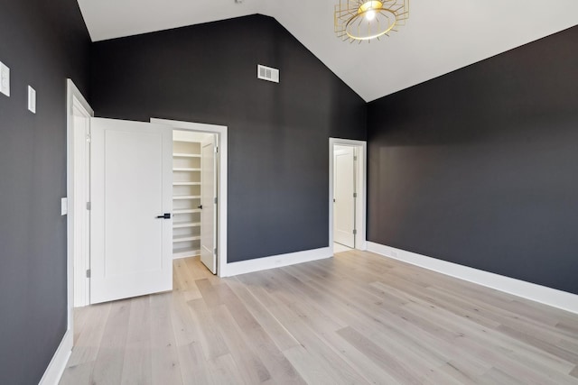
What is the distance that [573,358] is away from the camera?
6.62 feet

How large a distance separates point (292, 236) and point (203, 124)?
7.30 feet

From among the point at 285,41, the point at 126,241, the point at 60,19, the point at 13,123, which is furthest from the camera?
the point at 285,41

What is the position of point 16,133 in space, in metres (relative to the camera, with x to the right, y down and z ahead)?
(-1.38, -0.30, 1.30)

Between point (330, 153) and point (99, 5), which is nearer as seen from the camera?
point (99, 5)

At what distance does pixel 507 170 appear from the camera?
10.5 feet

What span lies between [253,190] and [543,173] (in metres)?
3.61

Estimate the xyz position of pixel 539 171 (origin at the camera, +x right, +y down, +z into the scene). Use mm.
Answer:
(2886, -239, 2943)

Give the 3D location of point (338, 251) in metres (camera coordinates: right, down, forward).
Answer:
(0.97, 1.16, 5.05)

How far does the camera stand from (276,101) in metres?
4.12

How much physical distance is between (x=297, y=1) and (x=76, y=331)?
4652 millimetres

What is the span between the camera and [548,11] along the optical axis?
262 cm

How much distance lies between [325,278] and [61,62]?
3.63 meters

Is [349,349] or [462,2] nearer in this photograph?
[349,349]

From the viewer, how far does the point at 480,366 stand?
1922 mm

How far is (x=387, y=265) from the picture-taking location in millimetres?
4234

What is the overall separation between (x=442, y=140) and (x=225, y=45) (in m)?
3.52

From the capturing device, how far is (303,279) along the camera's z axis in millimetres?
3621

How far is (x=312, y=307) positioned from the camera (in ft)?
9.32

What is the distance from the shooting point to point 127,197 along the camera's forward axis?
297 cm

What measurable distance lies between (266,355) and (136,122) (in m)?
2.84

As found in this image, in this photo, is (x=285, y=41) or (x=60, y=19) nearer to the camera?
(x=60, y=19)

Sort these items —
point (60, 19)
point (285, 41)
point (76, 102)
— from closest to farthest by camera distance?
point (60, 19) → point (76, 102) → point (285, 41)
